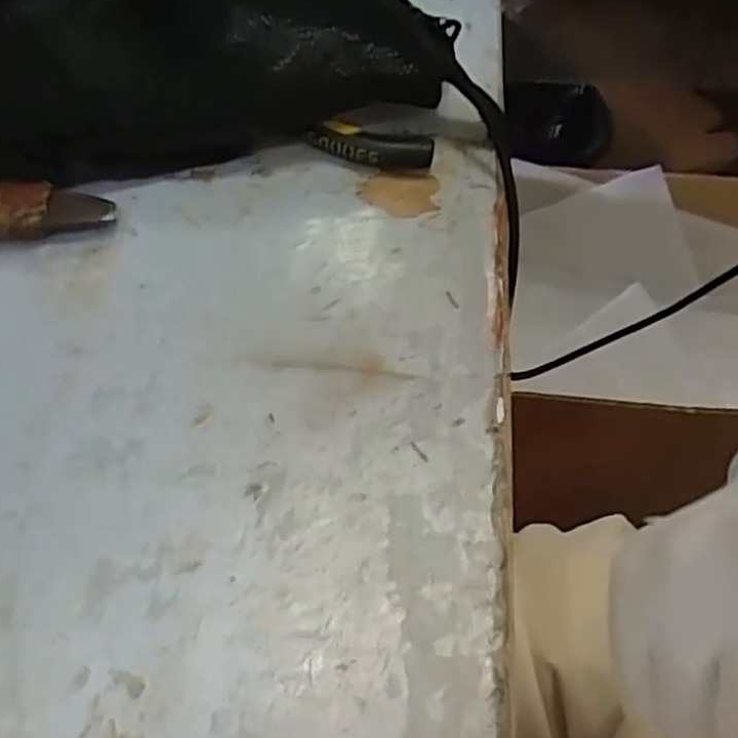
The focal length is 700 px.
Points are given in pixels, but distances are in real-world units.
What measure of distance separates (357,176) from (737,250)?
63.8 cm

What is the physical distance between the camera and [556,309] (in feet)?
2.983

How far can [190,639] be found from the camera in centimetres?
24.2

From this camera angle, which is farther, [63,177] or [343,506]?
[63,177]

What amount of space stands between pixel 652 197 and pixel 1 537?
2.534 feet

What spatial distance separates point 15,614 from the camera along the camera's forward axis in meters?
0.239

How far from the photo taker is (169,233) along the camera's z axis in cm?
35.9

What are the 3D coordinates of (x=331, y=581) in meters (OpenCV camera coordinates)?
(-0.014, 0.081, 0.259)

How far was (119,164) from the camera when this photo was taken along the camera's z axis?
37.4 cm

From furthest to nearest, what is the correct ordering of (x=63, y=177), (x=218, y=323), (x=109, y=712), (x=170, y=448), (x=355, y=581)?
(x=63, y=177)
(x=218, y=323)
(x=170, y=448)
(x=355, y=581)
(x=109, y=712)

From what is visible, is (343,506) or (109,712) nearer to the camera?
(109,712)

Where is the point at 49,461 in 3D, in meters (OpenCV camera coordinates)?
(-0.133, 0.039, 0.279)

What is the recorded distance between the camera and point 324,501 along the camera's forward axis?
27.9cm

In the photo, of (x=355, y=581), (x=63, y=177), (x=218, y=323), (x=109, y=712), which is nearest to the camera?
(x=109, y=712)

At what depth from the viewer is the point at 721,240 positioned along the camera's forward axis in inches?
33.73

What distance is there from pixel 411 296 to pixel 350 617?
0.159 m

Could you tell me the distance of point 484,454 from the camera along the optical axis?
29.9 cm

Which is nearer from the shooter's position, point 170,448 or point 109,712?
point 109,712

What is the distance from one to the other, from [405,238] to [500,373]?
0.304ft

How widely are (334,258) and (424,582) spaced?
0.547 feet

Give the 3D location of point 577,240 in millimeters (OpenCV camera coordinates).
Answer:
(245, -150, 866)

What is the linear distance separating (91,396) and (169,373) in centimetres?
3.5

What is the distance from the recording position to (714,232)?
2.796 ft
